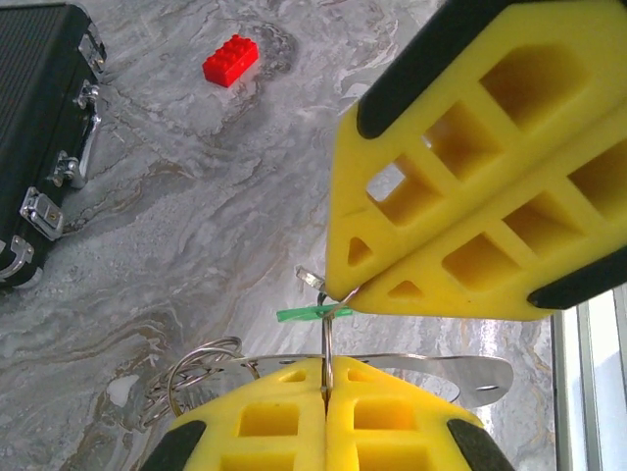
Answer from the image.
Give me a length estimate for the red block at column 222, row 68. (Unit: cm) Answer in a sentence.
The physical length of the red block at column 222, row 68 comes to roughly 6.7 centimetres.

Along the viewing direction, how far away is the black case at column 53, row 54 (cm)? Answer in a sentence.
The estimated depth of the black case at column 53, row 54 from the camera is 34.4 centimetres.

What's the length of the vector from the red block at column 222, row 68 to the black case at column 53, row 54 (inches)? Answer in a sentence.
Going straight from the red block at column 222, row 68 to the black case at column 53, row 54 covers 6.1 inches.

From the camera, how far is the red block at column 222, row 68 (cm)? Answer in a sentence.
Seen from the camera, the red block at column 222, row 68 lies at a depth of 41.4 centimetres.

